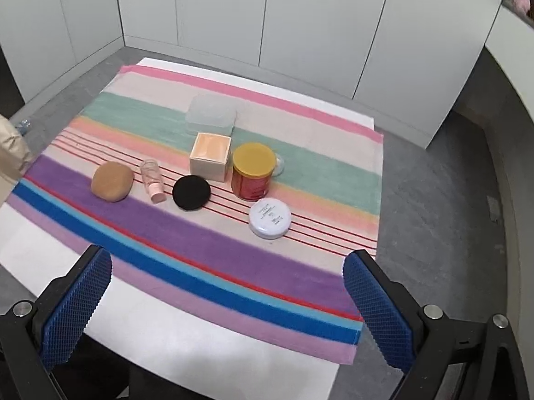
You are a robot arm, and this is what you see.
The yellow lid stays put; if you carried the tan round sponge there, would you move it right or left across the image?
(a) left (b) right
(b) right
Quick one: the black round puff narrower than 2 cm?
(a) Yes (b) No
(b) No
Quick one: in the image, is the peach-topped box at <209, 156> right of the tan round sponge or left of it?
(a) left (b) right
(b) right
